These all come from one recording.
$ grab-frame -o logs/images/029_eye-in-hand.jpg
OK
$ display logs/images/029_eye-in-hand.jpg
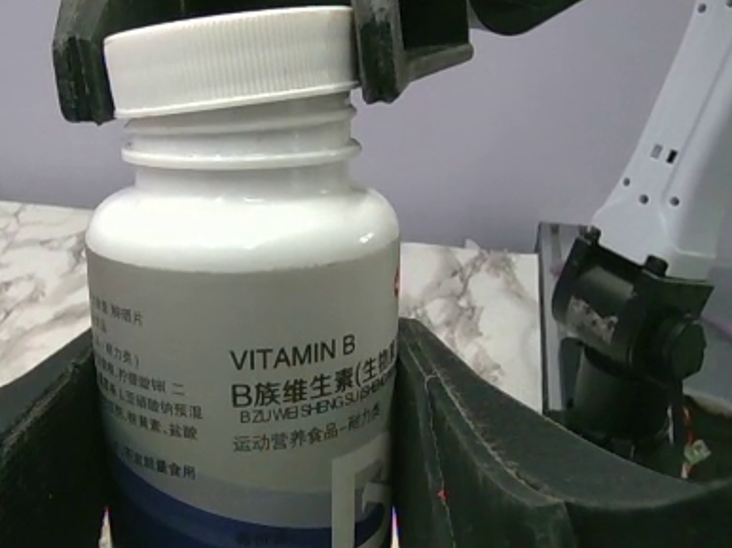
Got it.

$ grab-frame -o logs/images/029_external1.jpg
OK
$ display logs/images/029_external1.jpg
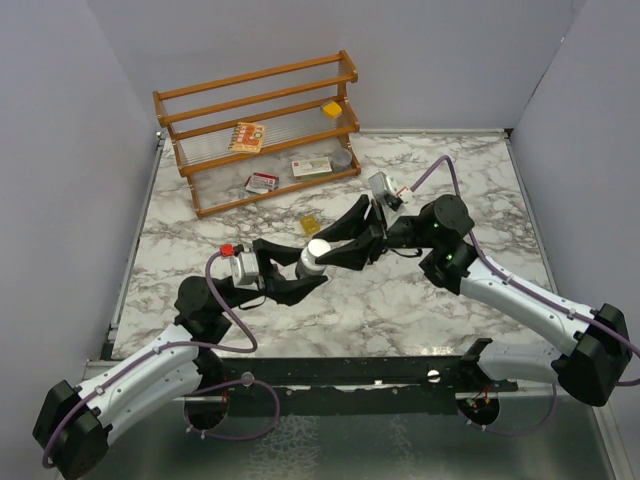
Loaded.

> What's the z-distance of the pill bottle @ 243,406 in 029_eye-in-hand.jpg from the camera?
0.103 m
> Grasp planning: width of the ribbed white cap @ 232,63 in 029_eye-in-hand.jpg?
0.012 m
